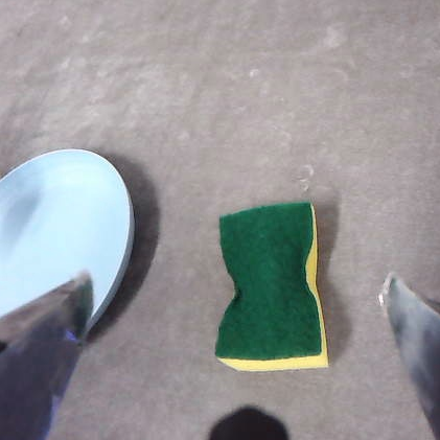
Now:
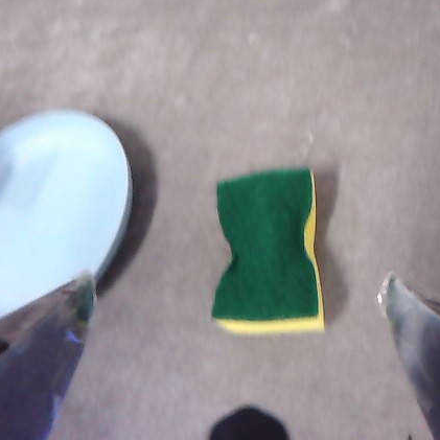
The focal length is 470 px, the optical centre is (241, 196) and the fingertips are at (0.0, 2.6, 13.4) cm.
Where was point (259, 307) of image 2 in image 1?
[263, 344]
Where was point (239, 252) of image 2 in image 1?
[242, 287]
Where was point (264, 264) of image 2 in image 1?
[266, 299]
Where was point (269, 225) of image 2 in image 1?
[270, 258]
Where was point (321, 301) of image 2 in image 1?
[324, 337]
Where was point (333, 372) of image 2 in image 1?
[339, 411]
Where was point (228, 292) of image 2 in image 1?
[231, 328]
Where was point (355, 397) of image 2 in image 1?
[361, 437]
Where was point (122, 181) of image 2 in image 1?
[124, 214]
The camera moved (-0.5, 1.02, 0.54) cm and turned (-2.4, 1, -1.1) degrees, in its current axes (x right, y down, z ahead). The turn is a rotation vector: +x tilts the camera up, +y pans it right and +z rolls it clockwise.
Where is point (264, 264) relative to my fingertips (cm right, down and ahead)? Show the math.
Match in image 1: (266, 299)
Lens distortion: small
Without the rotation = (266, 299) rotated by (2.4, -1, 1.1) degrees = (256, 279)
Disparity in y = 279 − 264 = 15 px
Pixels from centre = 279 − 196 = 83 px
Depth = (focal length × move down − pixels from centre × move ahead) ÷ disparity = (470 × 1.02 − 83 × 0.54) ÷ 15 = (479.4 − 44.82) ÷ 15 = 434.58 ÷ 15 = 29.0 cm
Right of the camera = (x − centre x) × depth ÷ focal length = (264 − 241) × 29.0 ÷ 470 = 1.4 cm
Down from the camera = (y − centre y) × depth ÷ focal length = (264 − 196) × 29.0 ÷ 470 = 4.2 cm
Offset = (right, down, depth) − fingertips = (1.4, 4.2, 29.0) − (0.0, 2.6, 13.4) = (1.4, 1.6, 15.6) cm
Between the fingers? no
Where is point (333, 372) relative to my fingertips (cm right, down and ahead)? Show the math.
Match in image 1: (339, 411)
Lens distortion: small, but the shift is too small to rely on once the turn is undone
Depth ≈ 28.1 cm
Right of the camera = (x − centre x) × depth ÷ focal length = (333 − 241) × 28.1 ÷ 470 = 5.5 cm
Down from the camera = (y − centre y) × depth ÷ focal length = (372 − 196) × 28.1 ÷ 470 = 10.5 cm
Offset = (right, down, depth) − fingertips = (5.5, 10.5, 28.1) − (0.0, 2.6, 13.4) = (5.5, 7.9, 14.7) cm
Between the fingers? no
